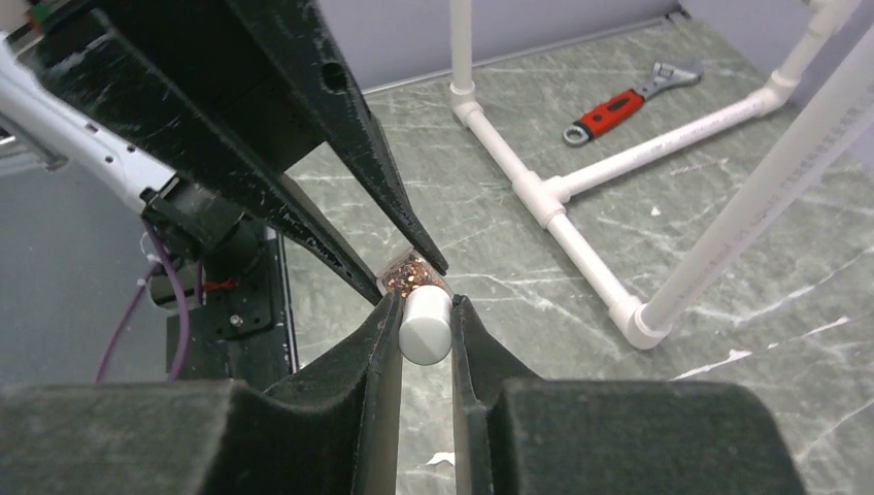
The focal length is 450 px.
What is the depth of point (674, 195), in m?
0.538
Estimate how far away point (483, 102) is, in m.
0.649
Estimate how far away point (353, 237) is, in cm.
53.5
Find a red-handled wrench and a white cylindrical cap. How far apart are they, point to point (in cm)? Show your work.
Red-handled wrench: at (672, 76), depth ≈ 63.2 cm
White cylindrical cap: at (426, 334), depth ≈ 12.7 cm
Gap in the image plane ≈ 42.3 cm
Depth gap = 63.2 - 12.7 = 50.5 cm
Total distance = sqrt(gap in the image plane^2 + depth gap^2) = sqrt(42.3^2 + 50.5^2) = 65.9 cm
